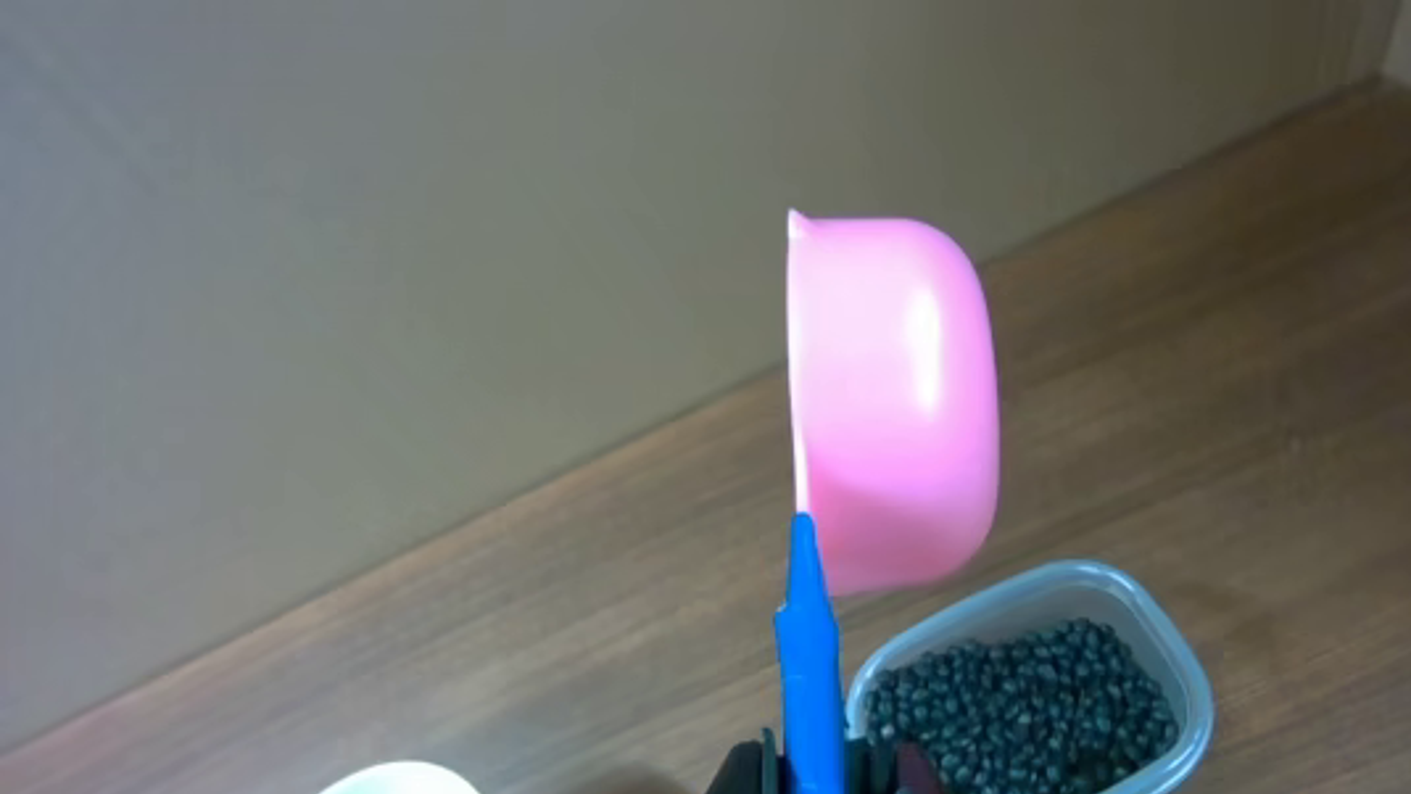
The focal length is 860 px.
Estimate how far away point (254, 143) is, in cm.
44.0
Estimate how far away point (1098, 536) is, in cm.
51.1
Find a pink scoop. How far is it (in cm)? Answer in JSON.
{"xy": [887, 320], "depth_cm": 13.3}
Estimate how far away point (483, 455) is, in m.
0.639
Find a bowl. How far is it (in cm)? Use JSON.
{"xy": [1069, 589], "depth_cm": 42.9}
